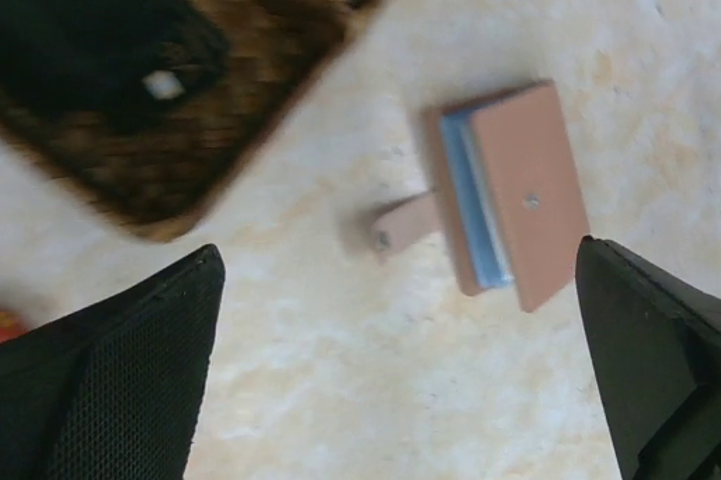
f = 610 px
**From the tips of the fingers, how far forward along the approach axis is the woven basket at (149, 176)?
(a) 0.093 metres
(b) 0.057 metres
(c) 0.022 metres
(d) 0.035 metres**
(a)

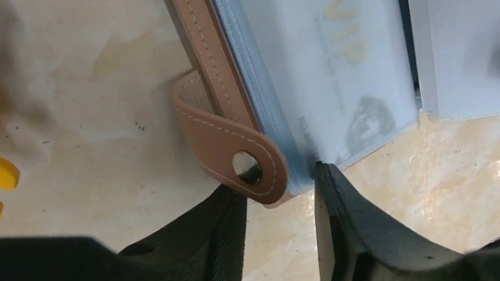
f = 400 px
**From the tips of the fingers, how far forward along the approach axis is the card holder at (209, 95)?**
0.008 metres

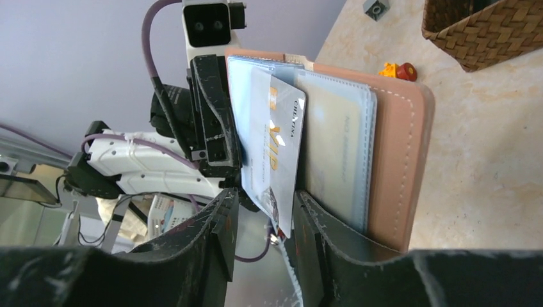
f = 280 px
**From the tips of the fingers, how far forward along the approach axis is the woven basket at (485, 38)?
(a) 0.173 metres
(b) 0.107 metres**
(a)

